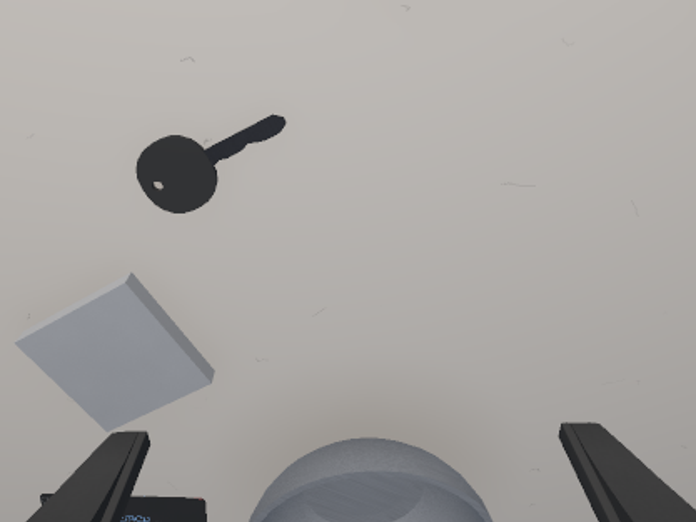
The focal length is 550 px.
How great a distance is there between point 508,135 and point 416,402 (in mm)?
127

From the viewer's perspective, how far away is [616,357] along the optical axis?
0.250 metres

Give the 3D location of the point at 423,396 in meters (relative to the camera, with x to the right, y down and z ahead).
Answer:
(0.035, 0.063, 0.256)

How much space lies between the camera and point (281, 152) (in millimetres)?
198

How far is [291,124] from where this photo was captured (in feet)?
0.636

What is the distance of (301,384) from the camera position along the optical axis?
0.817ft

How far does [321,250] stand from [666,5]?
0.141 meters

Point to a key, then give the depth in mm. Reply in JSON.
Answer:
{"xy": [194, 165], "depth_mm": 196}

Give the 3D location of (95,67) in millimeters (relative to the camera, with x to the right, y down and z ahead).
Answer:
(-84, -65, 182)

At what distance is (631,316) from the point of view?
0.240 metres

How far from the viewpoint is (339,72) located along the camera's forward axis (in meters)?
0.187

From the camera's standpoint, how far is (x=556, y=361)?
0.818 ft

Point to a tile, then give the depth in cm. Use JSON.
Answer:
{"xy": [117, 354], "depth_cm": 22.6}

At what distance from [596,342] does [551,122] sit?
0.104 meters

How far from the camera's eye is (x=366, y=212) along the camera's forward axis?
21.1cm
